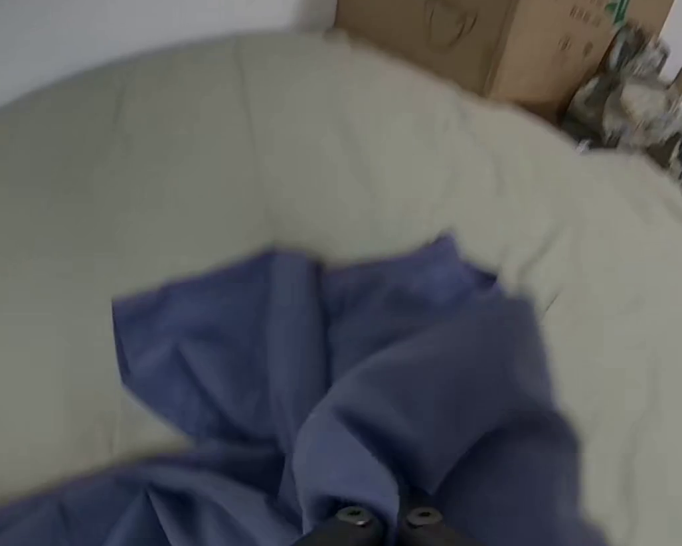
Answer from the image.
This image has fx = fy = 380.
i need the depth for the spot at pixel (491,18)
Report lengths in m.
0.498m

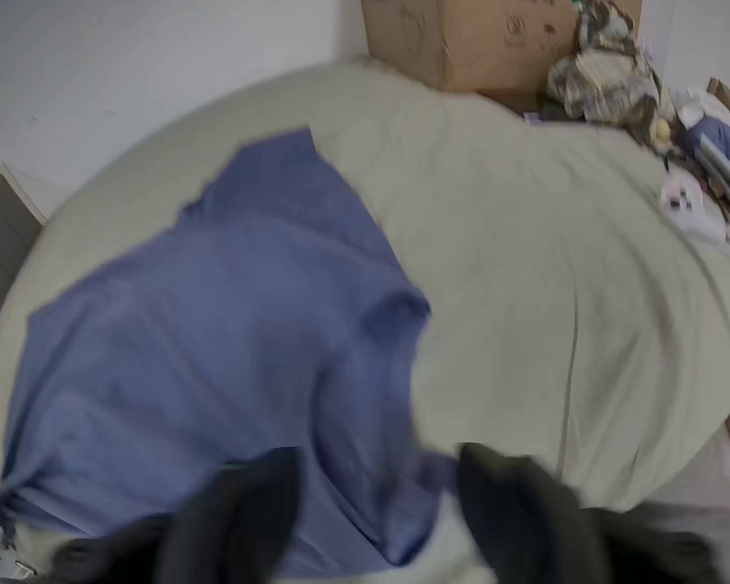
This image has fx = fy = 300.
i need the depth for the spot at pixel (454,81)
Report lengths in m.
0.452m

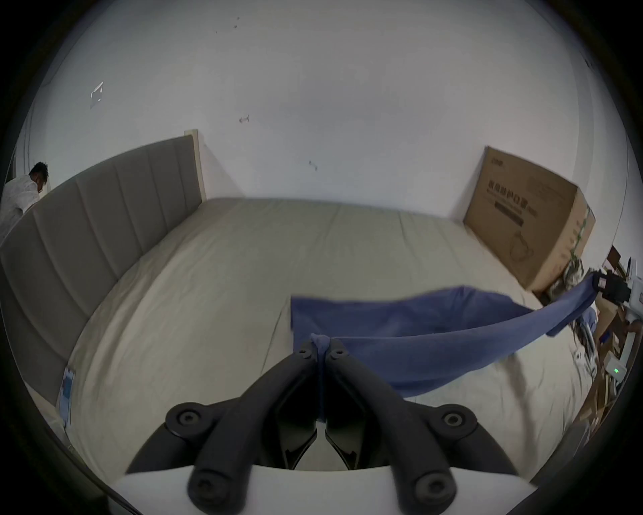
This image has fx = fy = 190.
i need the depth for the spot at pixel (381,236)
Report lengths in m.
0.650m

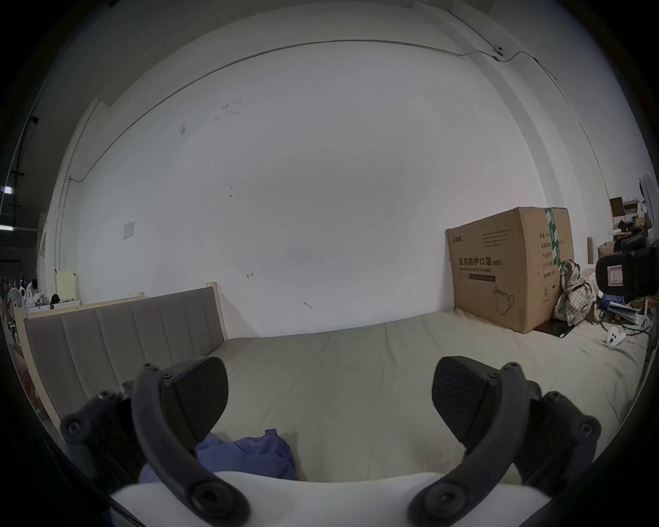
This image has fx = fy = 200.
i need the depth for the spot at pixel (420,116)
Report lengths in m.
1.066m

